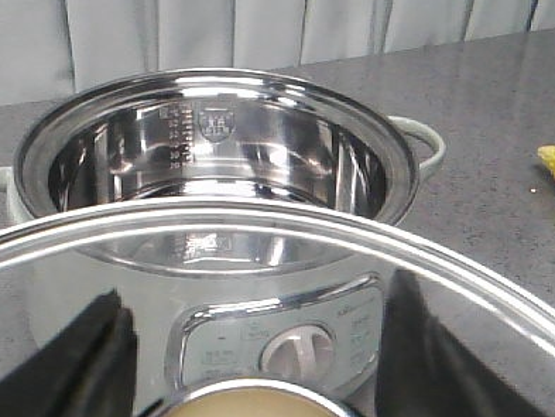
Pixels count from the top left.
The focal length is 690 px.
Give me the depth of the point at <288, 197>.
50.1 cm
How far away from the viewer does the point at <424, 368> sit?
10.4 cm
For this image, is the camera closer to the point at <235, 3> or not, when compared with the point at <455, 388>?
nope
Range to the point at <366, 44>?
91.7 cm
